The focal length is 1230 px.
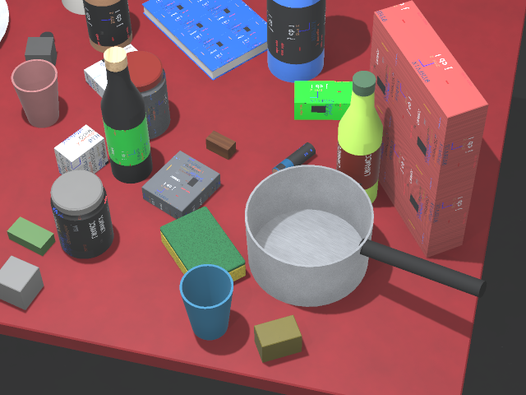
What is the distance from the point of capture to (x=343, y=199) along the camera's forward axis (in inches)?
66.59

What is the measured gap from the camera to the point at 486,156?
179.7 cm

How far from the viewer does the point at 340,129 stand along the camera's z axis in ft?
5.39

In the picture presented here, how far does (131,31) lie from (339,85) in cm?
35.5

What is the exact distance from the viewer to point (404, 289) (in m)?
1.65

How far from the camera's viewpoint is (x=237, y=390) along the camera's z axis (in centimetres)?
253.0

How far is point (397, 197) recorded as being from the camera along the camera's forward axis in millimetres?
1717

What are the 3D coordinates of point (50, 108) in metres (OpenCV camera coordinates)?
(-0.314, -0.132, 1.815)

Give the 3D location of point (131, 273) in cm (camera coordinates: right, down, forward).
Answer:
(-18.0, 10.4, 167.5)

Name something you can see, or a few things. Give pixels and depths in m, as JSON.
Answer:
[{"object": "sponge", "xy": [201, 243], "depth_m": 1.664}, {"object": "block", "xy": [20, 282], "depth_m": 1.615}]

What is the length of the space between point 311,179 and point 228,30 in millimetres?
370

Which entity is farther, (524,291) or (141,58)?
(524,291)

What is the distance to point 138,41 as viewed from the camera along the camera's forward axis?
1.96 meters

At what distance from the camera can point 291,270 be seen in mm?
1575

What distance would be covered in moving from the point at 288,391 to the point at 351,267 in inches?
7.06

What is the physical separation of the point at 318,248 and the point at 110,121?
334mm

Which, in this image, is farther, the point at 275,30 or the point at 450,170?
the point at 275,30
